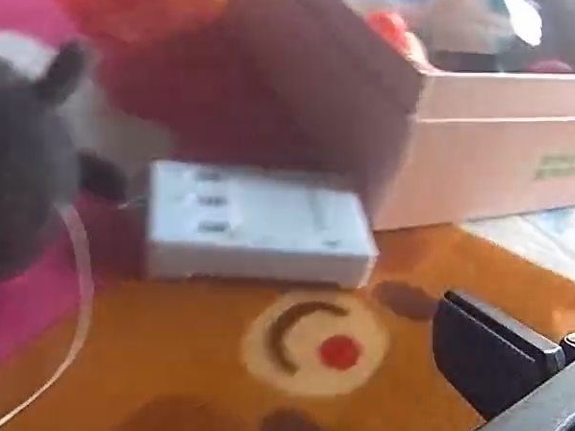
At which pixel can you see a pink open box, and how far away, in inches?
<515, 140>, 10.7 inches
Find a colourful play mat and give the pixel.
<247, 351>
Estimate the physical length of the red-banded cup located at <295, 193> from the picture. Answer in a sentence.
The camera can't see the red-banded cup from here.
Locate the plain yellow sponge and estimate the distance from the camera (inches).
I can't answer that: there isn't a plain yellow sponge in the photo.
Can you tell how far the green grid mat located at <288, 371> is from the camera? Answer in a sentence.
I'd need a view that shows the green grid mat, and this one doesn't.
